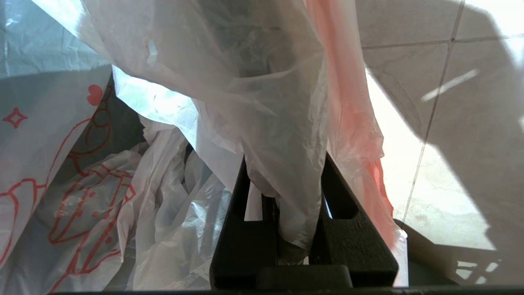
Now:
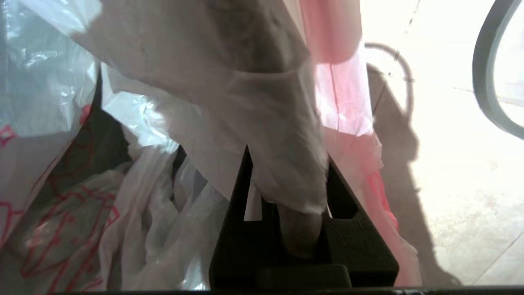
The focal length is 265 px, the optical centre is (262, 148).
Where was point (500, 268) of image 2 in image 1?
out of view
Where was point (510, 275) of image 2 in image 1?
out of view
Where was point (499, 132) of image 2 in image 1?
out of view
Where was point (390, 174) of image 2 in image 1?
[488, 149]
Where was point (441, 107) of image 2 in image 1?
out of view
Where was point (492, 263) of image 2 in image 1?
out of view
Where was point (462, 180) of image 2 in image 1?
out of view
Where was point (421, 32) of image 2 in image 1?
out of view
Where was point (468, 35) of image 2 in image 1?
out of view
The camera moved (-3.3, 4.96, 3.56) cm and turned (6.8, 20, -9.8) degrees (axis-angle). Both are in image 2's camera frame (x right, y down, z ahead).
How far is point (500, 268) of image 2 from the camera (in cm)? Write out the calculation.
Same point in image 1: out of view, so can't triangulate
Depth ≈ 44.9 cm
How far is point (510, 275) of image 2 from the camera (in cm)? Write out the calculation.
Same point in image 1: out of view, so can't triangulate
Depth ≈ 44.4 cm
